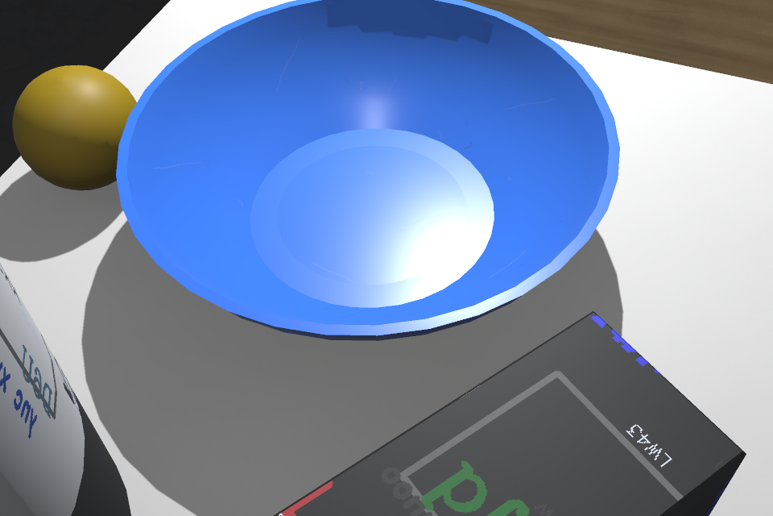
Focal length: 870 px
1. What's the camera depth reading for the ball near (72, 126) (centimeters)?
26.2 cm
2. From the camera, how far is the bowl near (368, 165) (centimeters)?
28.9 cm
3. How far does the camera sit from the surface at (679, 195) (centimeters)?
28.2 cm
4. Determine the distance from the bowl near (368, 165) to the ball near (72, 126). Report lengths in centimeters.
9.3 cm
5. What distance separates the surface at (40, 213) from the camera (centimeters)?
28.5 cm
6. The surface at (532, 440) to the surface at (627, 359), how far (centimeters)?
3.0 cm
